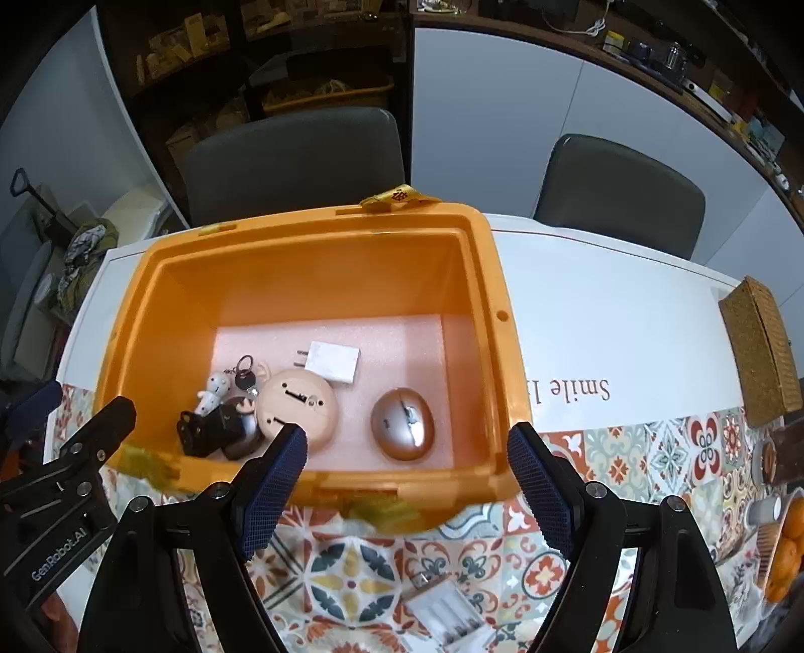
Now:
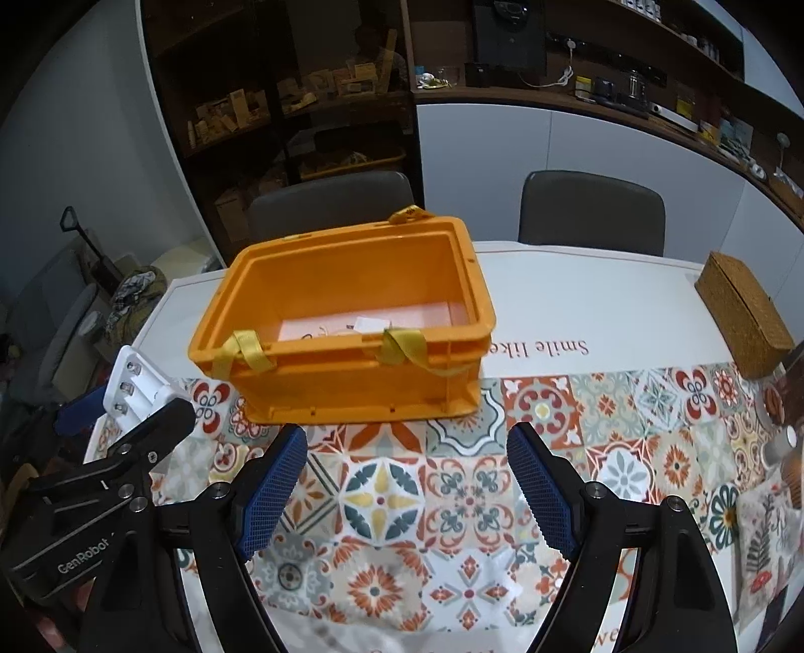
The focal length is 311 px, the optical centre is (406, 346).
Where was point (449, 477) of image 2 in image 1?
[431, 562]
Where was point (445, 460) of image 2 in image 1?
[427, 544]
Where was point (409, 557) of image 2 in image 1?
[385, 637]
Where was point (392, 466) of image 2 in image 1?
[363, 548]
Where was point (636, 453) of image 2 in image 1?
hidden
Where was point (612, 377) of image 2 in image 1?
[629, 432]
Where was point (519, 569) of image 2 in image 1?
[497, 645]
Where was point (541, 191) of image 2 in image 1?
[576, 161]
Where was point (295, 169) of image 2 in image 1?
[258, 99]
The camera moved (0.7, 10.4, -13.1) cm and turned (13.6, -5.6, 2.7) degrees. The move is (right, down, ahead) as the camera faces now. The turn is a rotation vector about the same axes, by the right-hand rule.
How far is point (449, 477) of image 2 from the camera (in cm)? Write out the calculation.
Same point in image 1: (431, 562)
Lens distortion: too large to triangulate
Estimated depth ≈ 30.6 cm
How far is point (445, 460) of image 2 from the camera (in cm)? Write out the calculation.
Same point in image 1: (427, 544)
Lens distortion: too large to triangulate
Estimated depth ≈ 31.8 cm
